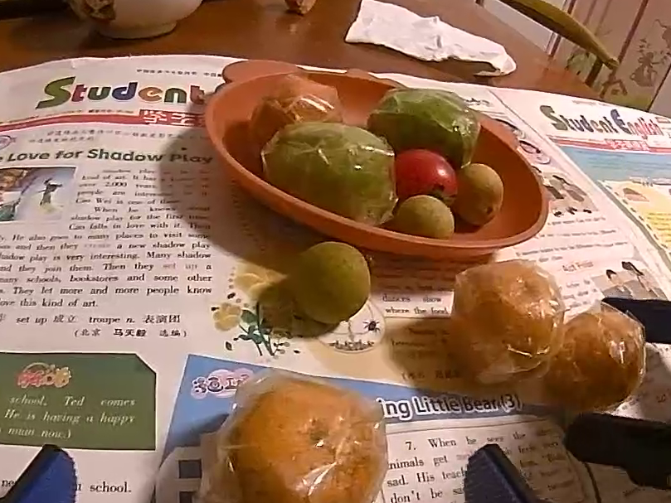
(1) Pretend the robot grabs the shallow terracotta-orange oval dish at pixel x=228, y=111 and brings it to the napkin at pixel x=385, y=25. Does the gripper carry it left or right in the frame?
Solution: right
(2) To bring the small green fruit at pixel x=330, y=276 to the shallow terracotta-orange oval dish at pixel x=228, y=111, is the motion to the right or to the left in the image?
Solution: left
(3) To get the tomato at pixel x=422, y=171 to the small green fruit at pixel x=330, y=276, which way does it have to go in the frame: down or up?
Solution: down
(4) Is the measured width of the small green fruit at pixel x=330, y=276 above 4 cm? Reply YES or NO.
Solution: NO.
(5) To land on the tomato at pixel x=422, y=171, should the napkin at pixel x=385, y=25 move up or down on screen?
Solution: down
